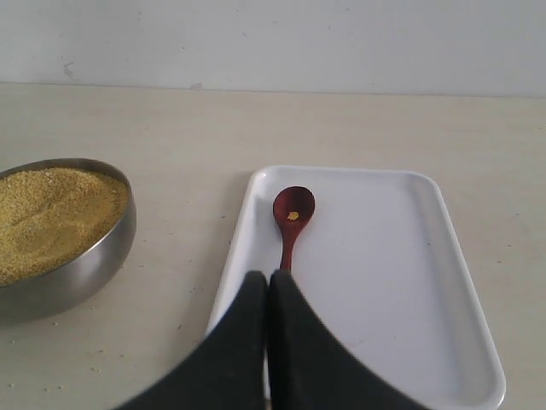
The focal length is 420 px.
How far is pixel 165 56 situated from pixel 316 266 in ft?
1.491

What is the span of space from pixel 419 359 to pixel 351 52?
1.523 feet

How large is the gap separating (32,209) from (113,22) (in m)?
0.390

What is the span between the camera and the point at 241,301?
0.308 feet

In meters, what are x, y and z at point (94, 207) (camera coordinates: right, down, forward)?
(-0.146, 0.018, 0.348)

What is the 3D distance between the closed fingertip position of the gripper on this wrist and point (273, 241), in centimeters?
27.4

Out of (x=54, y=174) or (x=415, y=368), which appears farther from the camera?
(x=54, y=174)

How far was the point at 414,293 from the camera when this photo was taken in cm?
34.3

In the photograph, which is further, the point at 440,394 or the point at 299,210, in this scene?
the point at 299,210

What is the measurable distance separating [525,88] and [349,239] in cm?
43.7

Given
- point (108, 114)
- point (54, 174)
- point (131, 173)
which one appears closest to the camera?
point (54, 174)

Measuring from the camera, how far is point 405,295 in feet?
1.120

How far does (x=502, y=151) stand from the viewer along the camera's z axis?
51.6 centimetres

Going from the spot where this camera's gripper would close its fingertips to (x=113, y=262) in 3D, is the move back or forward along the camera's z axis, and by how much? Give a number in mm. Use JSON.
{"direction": "forward", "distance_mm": 188}

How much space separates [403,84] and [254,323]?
2.071 ft

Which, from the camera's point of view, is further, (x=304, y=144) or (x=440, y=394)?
(x=304, y=144)

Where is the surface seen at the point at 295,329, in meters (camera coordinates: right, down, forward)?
(0.005, 0.028, 0.083)

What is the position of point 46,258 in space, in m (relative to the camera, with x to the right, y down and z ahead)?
(-0.157, 0.050, 0.297)

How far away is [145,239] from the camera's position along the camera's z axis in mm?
401

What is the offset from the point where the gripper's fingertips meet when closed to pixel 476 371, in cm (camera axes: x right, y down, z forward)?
(13.9, 9.3, 16.7)

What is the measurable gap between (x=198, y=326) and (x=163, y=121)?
35.7 cm

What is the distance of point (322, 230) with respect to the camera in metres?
0.405

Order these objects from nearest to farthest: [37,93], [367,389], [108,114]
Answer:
[367,389] < [108,114] < [37,93]

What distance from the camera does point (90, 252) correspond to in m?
0.286

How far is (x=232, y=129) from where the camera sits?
580 millimetres

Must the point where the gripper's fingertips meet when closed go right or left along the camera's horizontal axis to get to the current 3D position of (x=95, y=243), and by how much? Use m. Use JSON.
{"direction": "left", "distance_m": 0.120}

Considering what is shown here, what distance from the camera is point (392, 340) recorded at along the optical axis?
1.010 feet
